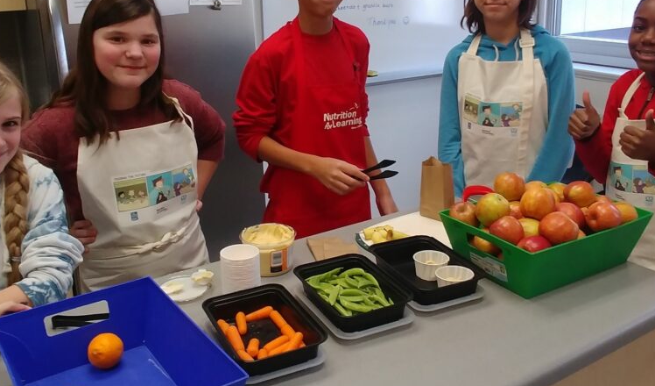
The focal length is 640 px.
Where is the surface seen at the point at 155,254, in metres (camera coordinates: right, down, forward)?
(-0.43, 0.15, 1.59)

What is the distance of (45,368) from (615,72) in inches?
129

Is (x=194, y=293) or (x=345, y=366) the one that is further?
(x=194, y=293)

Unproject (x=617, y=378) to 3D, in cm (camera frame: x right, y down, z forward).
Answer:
(52, 33, 118)

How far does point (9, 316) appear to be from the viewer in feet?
3.12

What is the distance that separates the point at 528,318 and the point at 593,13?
128 inches

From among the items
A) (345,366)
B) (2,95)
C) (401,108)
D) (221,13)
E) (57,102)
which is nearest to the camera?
(345,366)

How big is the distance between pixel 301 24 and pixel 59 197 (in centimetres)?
87

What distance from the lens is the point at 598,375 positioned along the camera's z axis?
1.14m

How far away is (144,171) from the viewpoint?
1.57 metres

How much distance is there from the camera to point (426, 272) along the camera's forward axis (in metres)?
1.26

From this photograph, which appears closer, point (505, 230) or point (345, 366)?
point (345, 366)

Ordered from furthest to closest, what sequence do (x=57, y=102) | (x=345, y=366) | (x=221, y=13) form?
(x=221, y=13), (x=57, y=102), (x=345, y=366)

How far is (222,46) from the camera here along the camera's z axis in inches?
89.8

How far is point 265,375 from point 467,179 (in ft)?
3.84

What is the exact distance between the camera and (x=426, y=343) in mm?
1069

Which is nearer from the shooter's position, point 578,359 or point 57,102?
point 578,359

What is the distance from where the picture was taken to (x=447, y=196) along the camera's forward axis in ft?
5.12

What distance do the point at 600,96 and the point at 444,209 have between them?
2.33 meters

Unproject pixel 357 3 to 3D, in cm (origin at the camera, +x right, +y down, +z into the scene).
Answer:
(15, -93, 310)

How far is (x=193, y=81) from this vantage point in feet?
7.38

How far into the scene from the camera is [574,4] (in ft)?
12.9

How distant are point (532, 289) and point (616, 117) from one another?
787 mm
